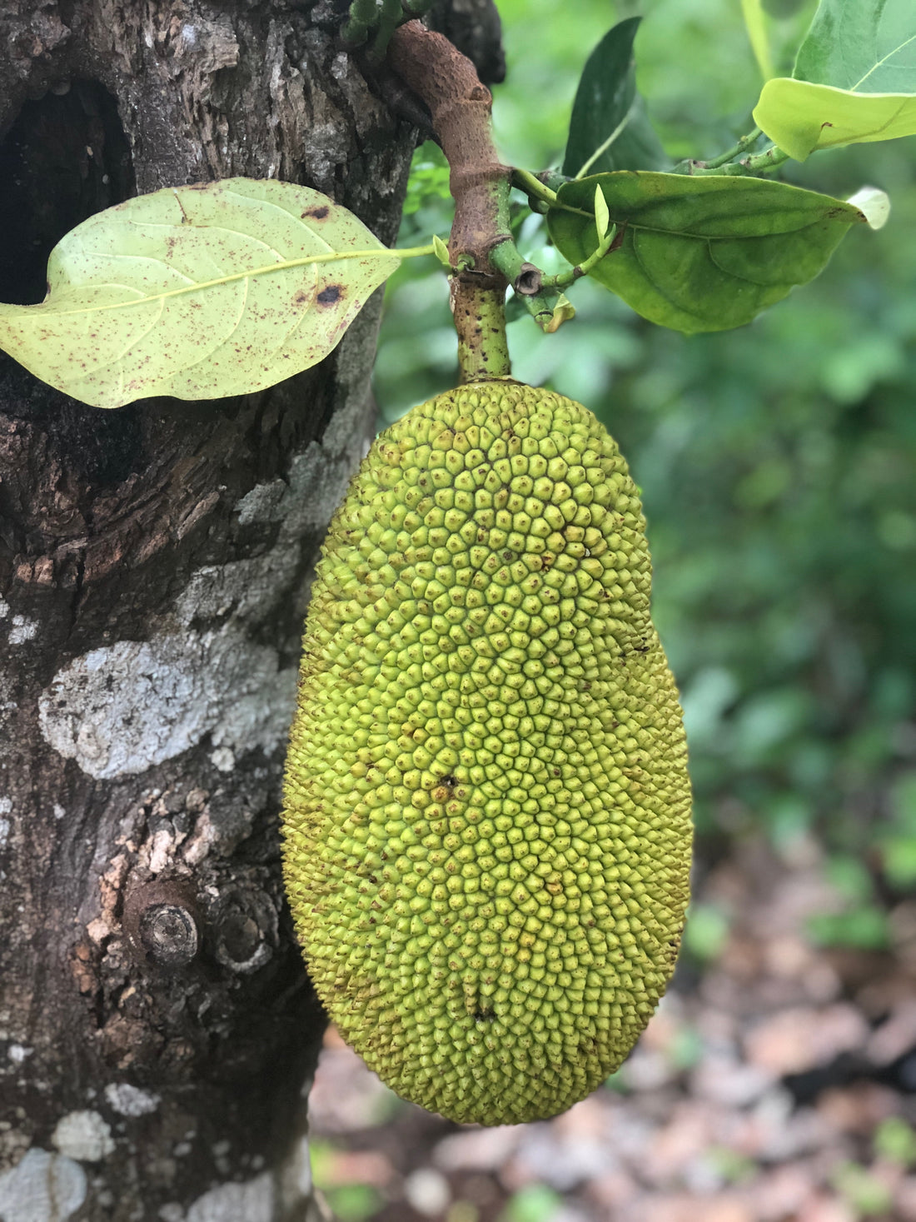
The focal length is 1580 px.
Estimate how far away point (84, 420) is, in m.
0.691
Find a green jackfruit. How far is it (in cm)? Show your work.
Pixel: (486, 759)
Opposite edges: (486, 386), (492, 1119)
Span in pixels = sqrt((492 - 486)^2 + (1119 - 386)^2) = 733 px
True span ≈ 30.9 cm
Distance from the camera = focal length * true span / span in pixels = 1580 * 30.9 / 733 = 66.6 cm
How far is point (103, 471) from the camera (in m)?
0.700
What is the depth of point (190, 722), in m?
0.759
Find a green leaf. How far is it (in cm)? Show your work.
Pixel: (701, 242)
Opposite edges: (552, 237), (863, 222)
Span in pixels = sqrt((863 - 552)^2 + (237 - 222)^2) = 311 px
True span ≈ 13.9 cm
Distance from the camera = focal length * true span / span in pixels = 1580 * 13.9 / 311 = 70.6 cm
